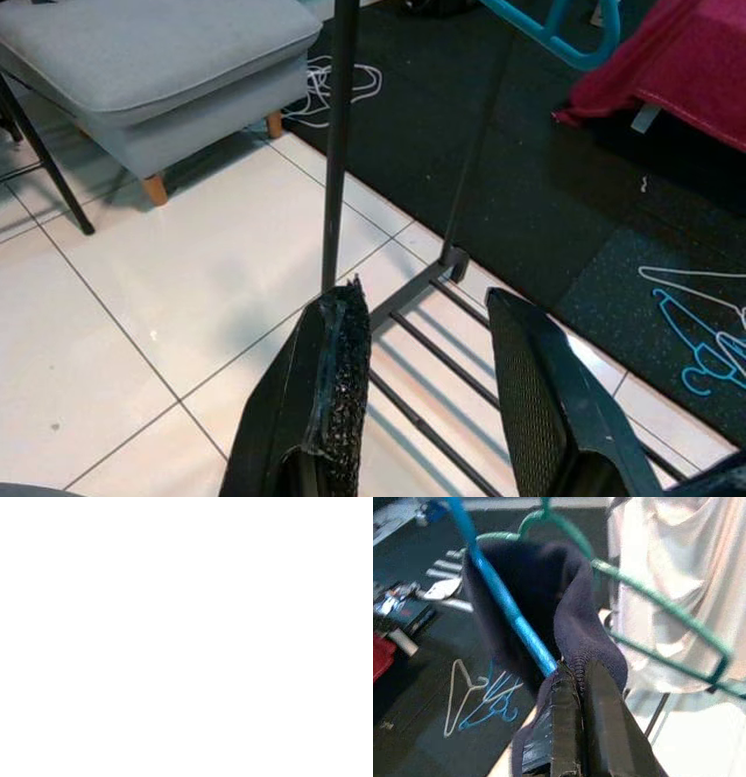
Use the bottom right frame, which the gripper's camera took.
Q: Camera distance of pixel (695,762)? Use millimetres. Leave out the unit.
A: 826
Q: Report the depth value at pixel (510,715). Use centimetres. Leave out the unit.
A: 100.4
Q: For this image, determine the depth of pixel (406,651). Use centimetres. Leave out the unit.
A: 129.8
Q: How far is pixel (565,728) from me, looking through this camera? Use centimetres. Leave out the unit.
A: 6.6
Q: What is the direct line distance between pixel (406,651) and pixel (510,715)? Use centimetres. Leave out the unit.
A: 64.3
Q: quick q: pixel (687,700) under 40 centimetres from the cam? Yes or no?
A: no
